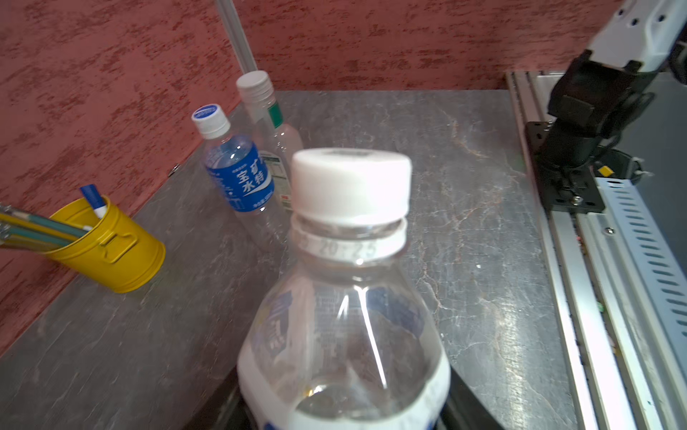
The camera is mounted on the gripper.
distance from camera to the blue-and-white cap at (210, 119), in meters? about 0.242 meters
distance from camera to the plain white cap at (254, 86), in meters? about 0.282 meters
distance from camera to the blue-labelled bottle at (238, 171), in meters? about 0.271 meters
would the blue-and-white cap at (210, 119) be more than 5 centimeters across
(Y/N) N
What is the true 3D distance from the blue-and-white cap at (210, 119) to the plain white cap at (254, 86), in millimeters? about 71 millimeters
